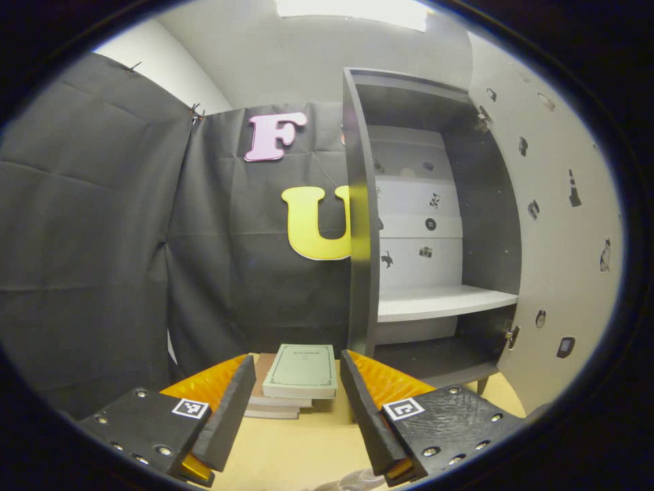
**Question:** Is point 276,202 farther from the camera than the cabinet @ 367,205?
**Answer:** yes

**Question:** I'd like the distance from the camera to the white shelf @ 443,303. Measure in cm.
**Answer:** 41.6 cm

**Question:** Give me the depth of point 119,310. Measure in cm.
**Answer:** 46.1 cm

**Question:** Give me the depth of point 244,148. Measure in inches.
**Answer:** 35.4 in

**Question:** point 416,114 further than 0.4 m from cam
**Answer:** yes

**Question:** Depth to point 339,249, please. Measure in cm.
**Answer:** 81.7 cm

